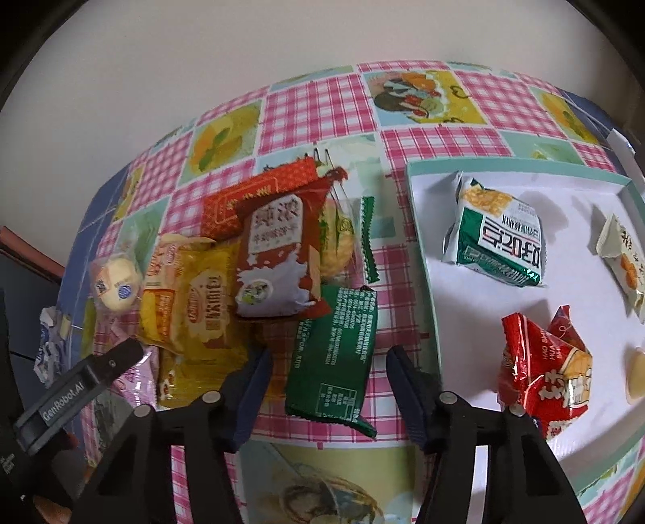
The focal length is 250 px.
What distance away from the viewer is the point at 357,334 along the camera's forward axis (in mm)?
118

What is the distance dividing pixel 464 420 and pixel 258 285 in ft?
0.34

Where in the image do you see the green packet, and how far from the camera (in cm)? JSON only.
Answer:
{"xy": [335, 355], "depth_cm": 11.9}

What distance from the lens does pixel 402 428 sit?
12.0 cm

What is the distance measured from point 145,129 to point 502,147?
0.55m

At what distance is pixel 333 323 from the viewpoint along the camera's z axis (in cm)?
12.4

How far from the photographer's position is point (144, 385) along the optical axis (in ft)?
0.46

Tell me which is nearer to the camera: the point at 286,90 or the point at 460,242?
the point at 460,242

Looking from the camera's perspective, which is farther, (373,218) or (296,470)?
(373,218)

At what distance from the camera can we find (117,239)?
0.870 ft

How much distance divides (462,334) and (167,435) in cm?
14.9

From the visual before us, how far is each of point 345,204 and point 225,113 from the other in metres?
0.26

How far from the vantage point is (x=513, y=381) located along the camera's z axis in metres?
0.07

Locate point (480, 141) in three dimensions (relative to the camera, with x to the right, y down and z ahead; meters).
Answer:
(0.143, -0.132, 0.169)

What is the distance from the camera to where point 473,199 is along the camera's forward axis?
121mm

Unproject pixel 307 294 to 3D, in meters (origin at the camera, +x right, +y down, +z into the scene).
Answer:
(-0.009, 0.005, 0.112)

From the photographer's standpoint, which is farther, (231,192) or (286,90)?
(286,90)

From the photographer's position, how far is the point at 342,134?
0.672 ft
